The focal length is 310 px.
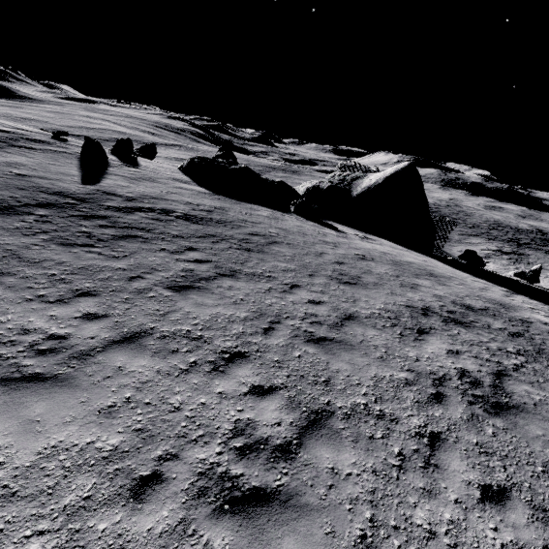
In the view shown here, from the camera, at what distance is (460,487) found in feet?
16.1

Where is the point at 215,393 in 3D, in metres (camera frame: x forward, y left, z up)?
(5.76, 1.06, -2.16)

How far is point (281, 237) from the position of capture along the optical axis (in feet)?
48.3

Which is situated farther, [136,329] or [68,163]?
[68,163]

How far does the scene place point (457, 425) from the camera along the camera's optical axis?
6053 mm

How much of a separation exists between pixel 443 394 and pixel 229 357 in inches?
189

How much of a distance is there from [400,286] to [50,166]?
19058mm

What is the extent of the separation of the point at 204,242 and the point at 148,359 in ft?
22.0

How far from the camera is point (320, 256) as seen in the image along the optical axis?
13.4 meters

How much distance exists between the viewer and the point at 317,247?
47.7 ft

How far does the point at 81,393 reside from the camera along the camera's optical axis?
5289mm

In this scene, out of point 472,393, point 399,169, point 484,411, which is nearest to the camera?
point 484,411

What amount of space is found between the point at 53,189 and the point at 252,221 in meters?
8.99

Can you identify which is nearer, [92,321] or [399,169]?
[92,321]

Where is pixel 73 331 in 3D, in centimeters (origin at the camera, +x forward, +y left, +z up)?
(656, 409, -115)

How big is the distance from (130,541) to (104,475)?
911mm

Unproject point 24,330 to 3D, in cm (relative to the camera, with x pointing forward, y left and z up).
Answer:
(635, 488, -109)

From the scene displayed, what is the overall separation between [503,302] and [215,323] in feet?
44.0

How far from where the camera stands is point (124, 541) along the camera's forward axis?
364 cm

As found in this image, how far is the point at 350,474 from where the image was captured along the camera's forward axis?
479 cm

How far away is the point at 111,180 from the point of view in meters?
17.4

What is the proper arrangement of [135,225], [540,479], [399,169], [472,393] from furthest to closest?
[399,169]
[135,225]
[472,393]
[540,479]

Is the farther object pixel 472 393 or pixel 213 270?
pixel 213 270
